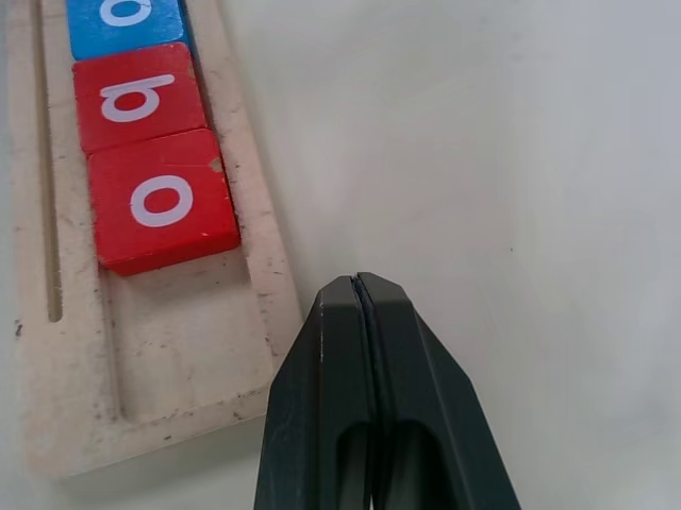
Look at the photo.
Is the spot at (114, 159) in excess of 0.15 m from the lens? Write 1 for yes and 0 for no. 0
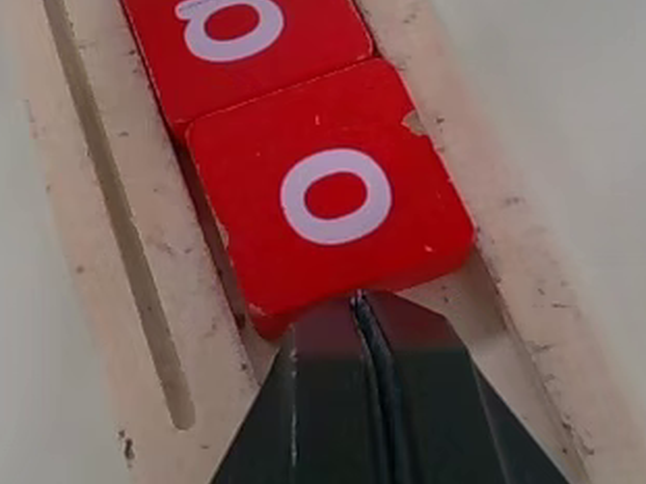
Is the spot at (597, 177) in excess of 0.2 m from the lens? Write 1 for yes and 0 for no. 0
